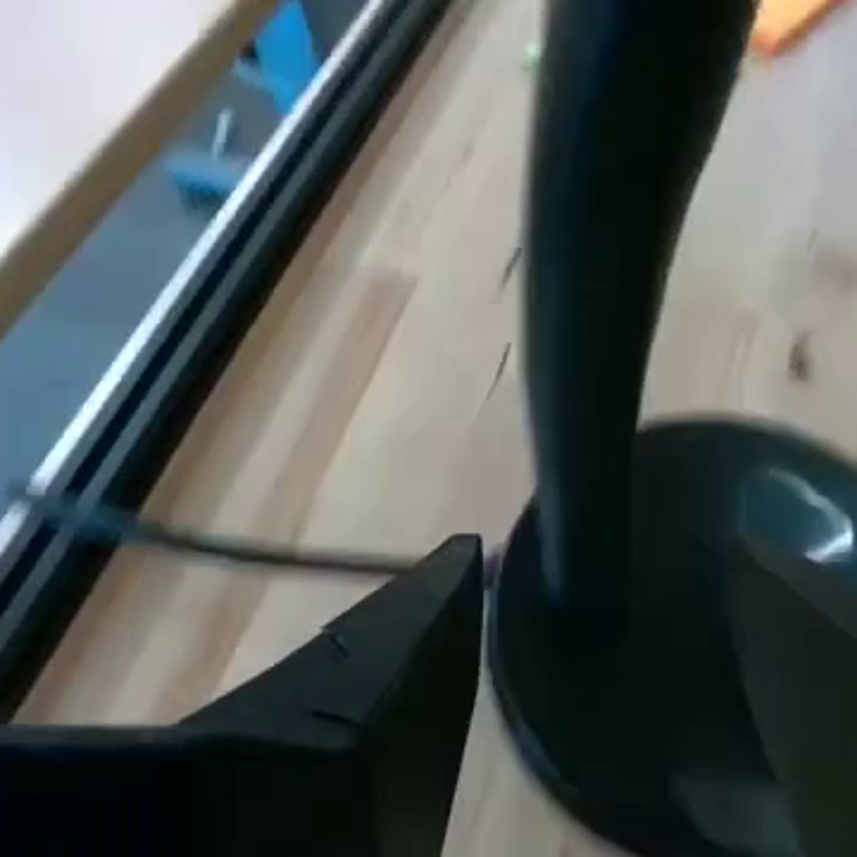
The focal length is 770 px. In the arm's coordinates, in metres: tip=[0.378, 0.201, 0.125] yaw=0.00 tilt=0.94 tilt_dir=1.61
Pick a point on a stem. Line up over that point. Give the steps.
Stem: at (598, 310)
Spot straight below the gripper: (612, 728)
Offset right in the picture: about -0.002 m
Offset up in the picture: about 0.022 m
Picture right, in the arm's axes = (cos(yaw), sin(yaw)) = (cos(0.00), sin(0.00)) = (1.000, 0.000)
Picture up, in the arm's axes = (-sin(yaw), cos(yaw)) = (0.000, 1.000)
Move = offset right * picture right + offset up * picture up = -0.002 * (1.000, 0.000) + 0.022 * (0.000, 1.000) = (-0.002, 0.022) m
New position = tip + move = (0.378, 0.201) + (-0.002, 0.022) = (0.376, 0.223) m
Length of the move = sqrt((-0.002)^2 + 0.022^2) = 0.022 m
Lined up to begin with (within 0.02 m)? 0.022 >= 0.02, so no
